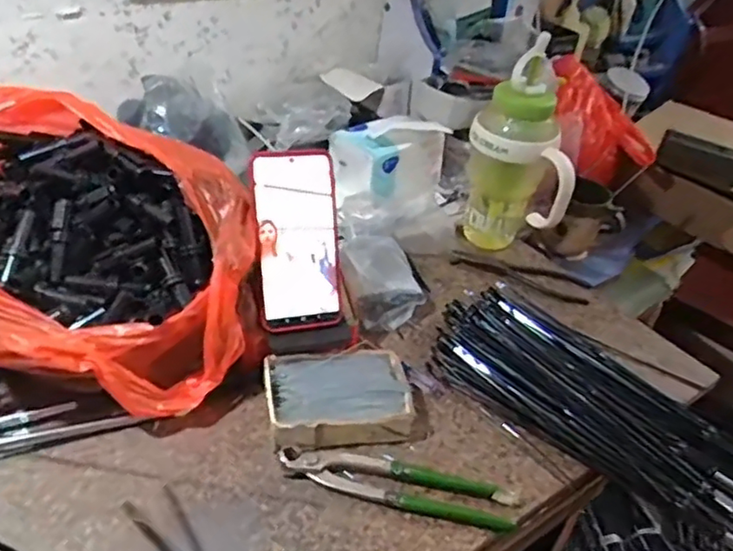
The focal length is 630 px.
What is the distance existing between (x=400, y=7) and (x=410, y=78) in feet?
0.347

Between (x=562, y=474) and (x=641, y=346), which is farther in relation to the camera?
(x=641, y=346)

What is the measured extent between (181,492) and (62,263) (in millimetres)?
225

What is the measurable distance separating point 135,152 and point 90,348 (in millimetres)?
183

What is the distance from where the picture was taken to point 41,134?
598 millimetres

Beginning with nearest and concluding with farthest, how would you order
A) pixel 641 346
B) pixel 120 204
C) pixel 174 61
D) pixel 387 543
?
pixel 387 543, pixel 120 204, pixel 641 346, pixel 174 61

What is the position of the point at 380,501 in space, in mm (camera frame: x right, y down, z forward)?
(12, 187, 519)

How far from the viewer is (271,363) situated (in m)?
0.585

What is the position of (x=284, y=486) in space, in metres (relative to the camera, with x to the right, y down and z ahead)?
(-0.069, 0.177, 0.524)

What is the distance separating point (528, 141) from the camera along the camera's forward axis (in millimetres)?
717

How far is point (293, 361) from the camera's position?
590 millimetres

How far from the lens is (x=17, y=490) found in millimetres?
496

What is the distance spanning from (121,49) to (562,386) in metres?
0.658

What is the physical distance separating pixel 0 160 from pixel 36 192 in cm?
5.1

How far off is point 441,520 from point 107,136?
0.444 meters

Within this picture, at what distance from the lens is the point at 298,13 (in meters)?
0.914

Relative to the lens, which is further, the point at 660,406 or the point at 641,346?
the point at 641,346

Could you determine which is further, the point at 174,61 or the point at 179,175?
the point at 174,61

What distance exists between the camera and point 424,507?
0.517 m

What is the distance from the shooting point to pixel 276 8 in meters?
0.891

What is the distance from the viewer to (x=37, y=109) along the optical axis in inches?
23.57

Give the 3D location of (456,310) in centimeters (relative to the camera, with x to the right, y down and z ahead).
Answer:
(9.9, 3.9, 68.8)

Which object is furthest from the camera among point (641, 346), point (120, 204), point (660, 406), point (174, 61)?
point (174, 61)
